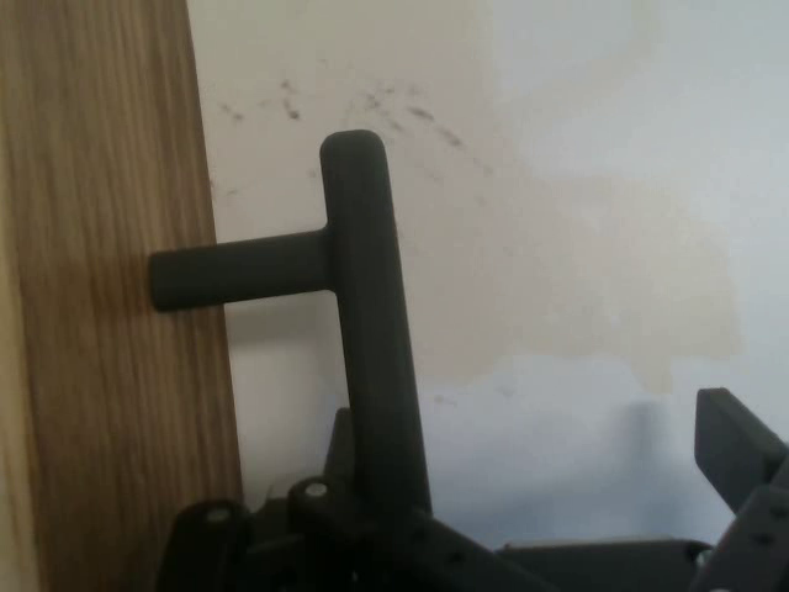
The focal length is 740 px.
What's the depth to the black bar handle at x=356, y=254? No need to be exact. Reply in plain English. 153 mm, roughly.
